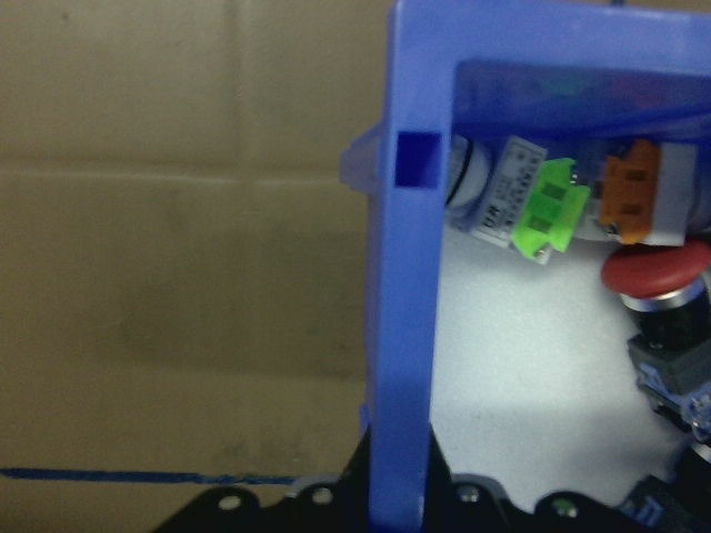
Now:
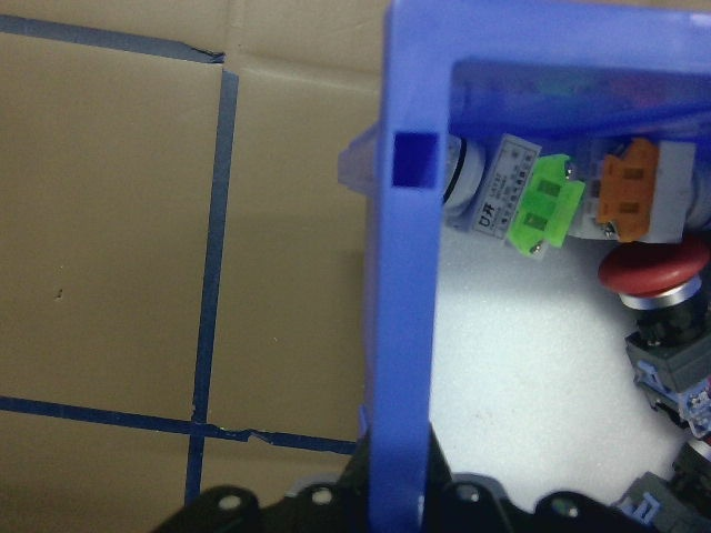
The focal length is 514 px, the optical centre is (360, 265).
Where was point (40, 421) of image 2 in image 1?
out of view
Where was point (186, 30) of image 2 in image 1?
out of view
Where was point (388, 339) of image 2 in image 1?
moved
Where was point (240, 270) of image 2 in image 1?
out of view
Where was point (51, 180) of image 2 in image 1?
out of view
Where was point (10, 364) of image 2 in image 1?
out of view
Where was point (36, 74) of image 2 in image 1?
out of view
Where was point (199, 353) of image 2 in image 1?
out of view
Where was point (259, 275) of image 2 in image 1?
out of view
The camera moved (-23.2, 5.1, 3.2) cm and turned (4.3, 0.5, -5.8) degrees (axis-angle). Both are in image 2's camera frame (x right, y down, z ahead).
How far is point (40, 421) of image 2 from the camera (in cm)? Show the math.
Match in image 1: out of view, so can't triangulate
Estimated depth ≈ 34.4 cm
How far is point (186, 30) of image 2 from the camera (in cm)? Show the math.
Match in image 1: out of view, so can't triangulate
Estimated depth ≈ 30.3 cm
